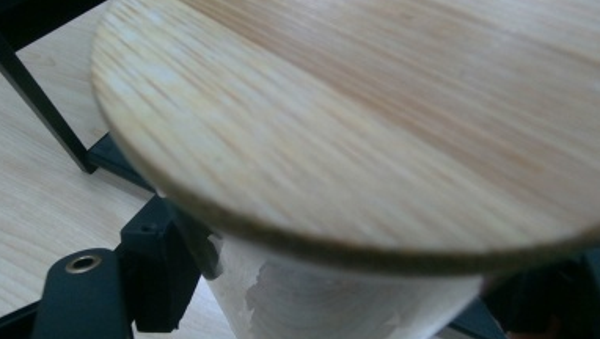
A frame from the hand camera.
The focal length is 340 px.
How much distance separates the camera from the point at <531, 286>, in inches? Approximately 2.7 in
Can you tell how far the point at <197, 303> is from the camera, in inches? Approximately 8.5 in
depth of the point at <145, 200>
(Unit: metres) Approximately 0.260 m
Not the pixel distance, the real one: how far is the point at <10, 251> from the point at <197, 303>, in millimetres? Approximately 138 mm
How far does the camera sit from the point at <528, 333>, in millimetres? Approximately 73 mm
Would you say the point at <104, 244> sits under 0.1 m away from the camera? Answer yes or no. No
